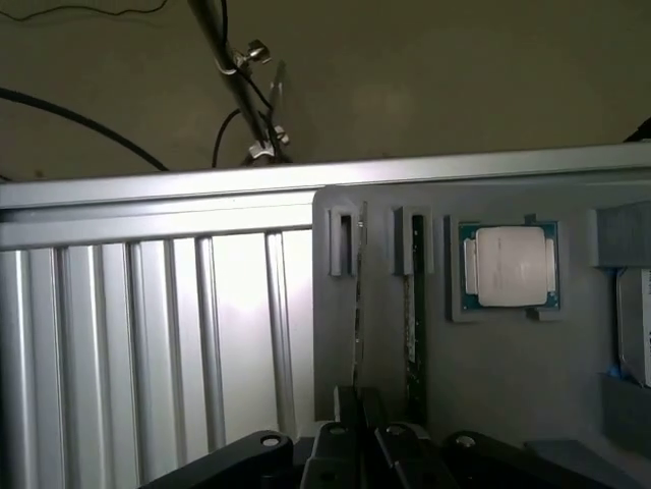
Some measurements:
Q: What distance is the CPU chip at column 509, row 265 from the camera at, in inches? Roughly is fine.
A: 8
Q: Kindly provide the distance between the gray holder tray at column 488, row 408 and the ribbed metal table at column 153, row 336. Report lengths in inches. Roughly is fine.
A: 8
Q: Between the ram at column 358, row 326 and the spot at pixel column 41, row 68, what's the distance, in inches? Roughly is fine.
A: 50
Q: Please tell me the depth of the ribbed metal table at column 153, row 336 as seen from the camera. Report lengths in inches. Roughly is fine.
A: 9
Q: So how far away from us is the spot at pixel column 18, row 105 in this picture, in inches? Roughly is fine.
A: 42
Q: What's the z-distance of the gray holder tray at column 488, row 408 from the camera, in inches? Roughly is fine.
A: 9
